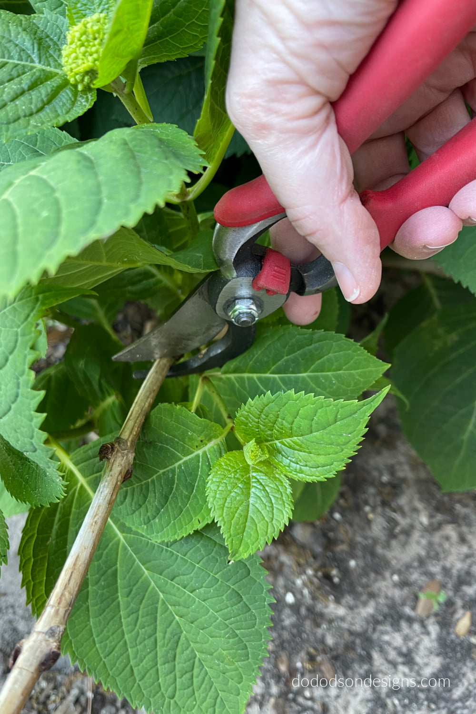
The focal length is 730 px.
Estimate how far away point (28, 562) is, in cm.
35.6
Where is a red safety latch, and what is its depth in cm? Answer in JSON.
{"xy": [273, 274], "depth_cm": 31.7}
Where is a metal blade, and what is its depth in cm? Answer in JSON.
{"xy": [178, 331], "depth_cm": 36.1}
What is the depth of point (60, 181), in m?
0.240
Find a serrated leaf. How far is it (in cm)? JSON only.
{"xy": [298, 367], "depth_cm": 36.2}
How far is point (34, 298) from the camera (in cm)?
28.4
